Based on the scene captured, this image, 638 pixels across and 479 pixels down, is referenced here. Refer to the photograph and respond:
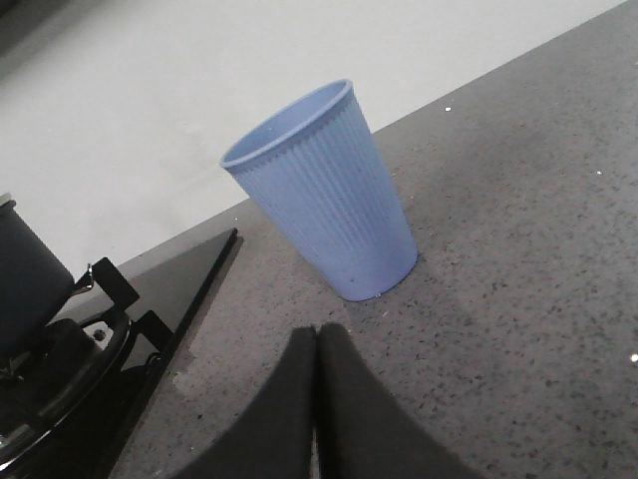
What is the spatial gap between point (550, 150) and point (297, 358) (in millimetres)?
272

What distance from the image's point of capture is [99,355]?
15.61 inches

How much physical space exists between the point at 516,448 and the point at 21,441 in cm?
34.0

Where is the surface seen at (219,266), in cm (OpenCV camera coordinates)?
(-9.6, 3.5, 45.7)

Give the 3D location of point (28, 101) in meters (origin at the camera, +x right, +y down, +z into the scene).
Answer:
(-0.347, -0.150, 0.581)

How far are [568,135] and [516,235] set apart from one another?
4.04 inches

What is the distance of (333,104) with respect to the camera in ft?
0.755

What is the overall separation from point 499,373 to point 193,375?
20.2 cm

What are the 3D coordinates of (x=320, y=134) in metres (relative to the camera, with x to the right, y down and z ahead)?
(-0.001, -0.044, 0.229)

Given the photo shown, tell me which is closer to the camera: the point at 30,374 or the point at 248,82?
the point at 30,374

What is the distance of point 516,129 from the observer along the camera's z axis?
1.190 feet

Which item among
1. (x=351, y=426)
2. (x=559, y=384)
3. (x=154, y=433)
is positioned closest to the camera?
(x=351, y=426)

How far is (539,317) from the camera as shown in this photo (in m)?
0.200

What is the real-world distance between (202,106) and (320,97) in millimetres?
317

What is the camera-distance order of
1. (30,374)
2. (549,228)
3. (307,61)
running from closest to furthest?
1. (549,228)
2. (30,374)
3. (307,61)

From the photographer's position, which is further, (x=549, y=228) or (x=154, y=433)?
(x=154, y=433)

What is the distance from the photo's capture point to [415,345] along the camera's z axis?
0.227 metres

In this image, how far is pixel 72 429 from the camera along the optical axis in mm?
334

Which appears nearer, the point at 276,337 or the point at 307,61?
the point at 276,337

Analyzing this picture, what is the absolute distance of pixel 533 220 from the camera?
0.257 meters

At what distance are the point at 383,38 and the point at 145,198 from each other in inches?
13.75

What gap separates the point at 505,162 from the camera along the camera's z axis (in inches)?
12.94

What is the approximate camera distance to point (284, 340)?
291mm
